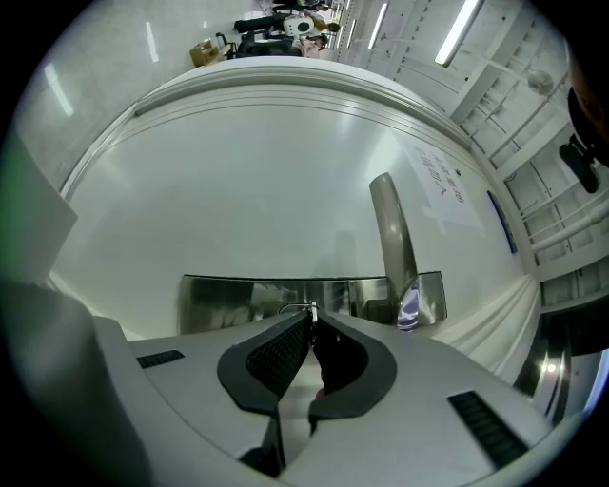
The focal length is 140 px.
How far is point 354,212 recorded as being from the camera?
0.617 ft

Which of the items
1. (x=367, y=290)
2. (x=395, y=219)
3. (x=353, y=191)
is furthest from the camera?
(x=353, y=191)

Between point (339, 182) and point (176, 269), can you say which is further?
point (339, 182)

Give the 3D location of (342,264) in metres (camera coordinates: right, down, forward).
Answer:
(0.039, 0.025, 0.158)

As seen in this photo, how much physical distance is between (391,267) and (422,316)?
0.108m

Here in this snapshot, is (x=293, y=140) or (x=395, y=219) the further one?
(x=293, y=140)

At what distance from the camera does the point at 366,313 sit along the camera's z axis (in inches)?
5.40

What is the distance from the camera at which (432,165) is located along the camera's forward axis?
0.289 meters

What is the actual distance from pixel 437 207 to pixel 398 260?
23.4 cm

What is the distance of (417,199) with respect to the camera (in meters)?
0.223

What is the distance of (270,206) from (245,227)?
4.1cm

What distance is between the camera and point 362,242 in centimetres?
17.3

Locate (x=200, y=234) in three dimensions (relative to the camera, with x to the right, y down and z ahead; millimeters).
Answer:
(-126, -10, 147)

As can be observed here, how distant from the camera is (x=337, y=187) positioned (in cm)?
20.0

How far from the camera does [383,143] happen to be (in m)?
0.277

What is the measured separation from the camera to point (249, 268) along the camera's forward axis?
142 mm

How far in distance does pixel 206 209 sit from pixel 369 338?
0.211m

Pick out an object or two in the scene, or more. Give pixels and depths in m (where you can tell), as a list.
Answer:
- key [310, 307]
- plate [238, 300]: 0.126 m
- handle [393, 238]: 0.116 m
